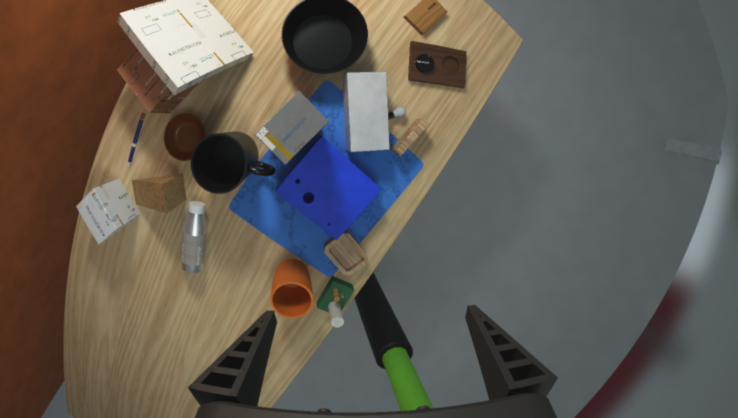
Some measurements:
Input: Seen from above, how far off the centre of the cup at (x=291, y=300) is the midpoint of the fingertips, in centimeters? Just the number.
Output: 18.4
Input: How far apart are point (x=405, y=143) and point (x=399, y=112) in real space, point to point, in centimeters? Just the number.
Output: 5.5
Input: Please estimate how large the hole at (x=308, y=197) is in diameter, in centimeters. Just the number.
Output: 1.8
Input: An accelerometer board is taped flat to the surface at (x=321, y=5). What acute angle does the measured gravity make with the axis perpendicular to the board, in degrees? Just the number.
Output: 73
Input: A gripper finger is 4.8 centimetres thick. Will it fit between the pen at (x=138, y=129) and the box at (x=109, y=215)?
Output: no
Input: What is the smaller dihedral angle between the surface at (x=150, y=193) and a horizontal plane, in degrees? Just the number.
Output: 38
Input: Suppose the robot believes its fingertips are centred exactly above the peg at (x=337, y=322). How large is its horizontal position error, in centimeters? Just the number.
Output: 24.0
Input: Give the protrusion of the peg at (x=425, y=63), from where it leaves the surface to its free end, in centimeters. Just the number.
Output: 0.6
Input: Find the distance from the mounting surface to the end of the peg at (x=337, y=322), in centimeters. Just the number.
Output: 5.3
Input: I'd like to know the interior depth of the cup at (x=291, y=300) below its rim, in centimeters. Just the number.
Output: 9.1
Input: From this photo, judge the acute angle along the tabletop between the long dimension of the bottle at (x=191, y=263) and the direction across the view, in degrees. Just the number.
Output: 75
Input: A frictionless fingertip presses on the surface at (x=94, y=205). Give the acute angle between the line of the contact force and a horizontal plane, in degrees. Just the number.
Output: 90
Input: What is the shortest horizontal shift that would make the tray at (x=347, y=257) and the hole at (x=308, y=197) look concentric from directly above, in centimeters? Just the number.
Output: 13.3
